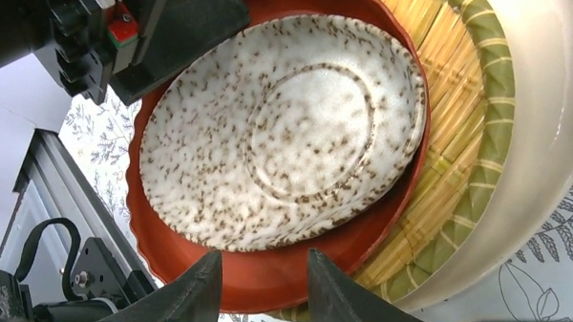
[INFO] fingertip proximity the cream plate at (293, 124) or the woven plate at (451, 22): The cream plate
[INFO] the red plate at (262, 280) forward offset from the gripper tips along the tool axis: 0.6 centimeters
